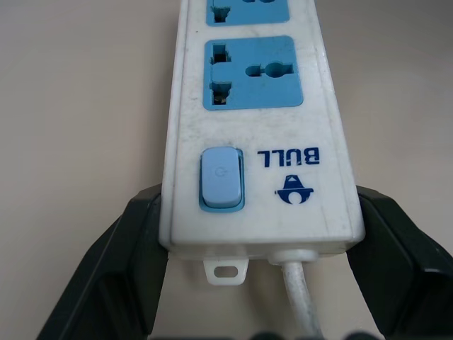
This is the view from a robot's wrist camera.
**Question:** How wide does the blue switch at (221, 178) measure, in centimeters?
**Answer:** 1.2 cm.

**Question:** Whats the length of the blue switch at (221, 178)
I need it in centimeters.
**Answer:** 1.8 cm.

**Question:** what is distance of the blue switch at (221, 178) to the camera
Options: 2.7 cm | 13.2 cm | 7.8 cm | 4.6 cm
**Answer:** 7.8 cm

